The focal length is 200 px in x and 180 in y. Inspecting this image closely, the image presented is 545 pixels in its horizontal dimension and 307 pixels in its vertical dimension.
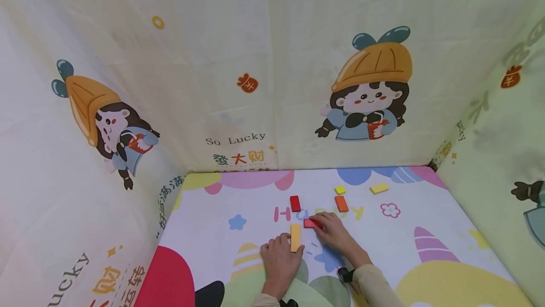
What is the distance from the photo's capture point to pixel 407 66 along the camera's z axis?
0.526 meters

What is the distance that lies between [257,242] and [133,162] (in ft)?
1.663

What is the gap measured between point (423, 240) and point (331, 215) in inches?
10.79

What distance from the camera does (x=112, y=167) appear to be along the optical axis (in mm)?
522

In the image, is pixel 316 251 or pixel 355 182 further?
pixel 355 182

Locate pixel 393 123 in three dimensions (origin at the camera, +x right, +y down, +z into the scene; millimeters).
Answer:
(399, -110, 653)

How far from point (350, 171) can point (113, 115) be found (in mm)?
837

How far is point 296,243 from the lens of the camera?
1.951ft

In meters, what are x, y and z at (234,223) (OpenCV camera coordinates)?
(-0.130, 0.264, 0.665)

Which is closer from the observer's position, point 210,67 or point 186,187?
point 210,67

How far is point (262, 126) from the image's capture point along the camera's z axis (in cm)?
67.2

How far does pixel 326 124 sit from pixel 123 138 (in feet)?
2.189

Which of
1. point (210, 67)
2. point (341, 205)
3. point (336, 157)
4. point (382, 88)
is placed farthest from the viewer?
point (336, 157)

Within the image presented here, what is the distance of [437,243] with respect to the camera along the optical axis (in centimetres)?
57.7

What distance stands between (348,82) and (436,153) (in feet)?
1.766

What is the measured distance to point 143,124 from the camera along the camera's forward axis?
2.200 feet

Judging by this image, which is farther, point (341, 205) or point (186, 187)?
point (186, 187)

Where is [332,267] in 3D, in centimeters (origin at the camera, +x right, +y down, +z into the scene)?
(16.6, 35.7, 55.1)

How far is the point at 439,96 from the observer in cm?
57.2

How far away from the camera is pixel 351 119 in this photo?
25.22 inches

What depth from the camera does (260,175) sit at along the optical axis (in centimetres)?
80.7

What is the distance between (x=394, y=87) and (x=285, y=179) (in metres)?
0.491

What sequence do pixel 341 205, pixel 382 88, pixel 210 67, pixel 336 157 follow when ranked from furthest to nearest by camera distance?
pixel 336 157, pixel 341 205, pixel 382 88, pixel 210 67
